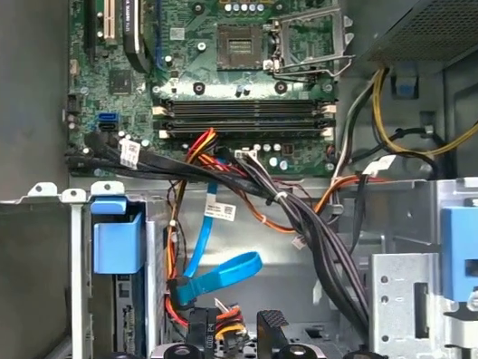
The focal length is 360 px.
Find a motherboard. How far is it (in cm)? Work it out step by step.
Pixel: (183, 51)
Opposite edges: (70, 72), (339, 72)
Size in pixels = 339 - 70 = 269 px
Real size ~ 24.1 cm
Depth = focal length * real size / size in pixels = 360 * 24.1 / 269 = 32.3 cm
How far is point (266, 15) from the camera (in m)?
0.329
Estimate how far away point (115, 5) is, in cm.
31.9
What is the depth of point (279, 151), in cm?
32.5
